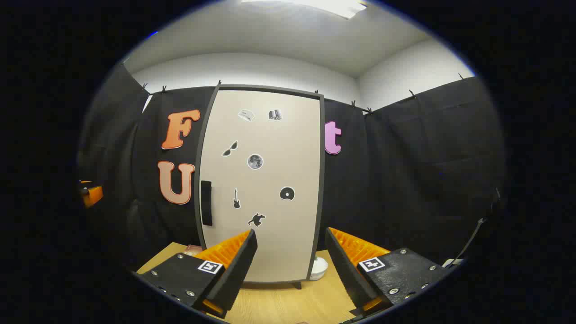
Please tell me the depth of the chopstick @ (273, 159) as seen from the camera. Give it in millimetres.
no chopstick visible

For this image, determine the depth of pixel (312, 172). Give it in millimetres.
475

Seen from the camera, which is farther off, pixel (380, 132) or pixel (267, 67)?
pixel (267, 67)

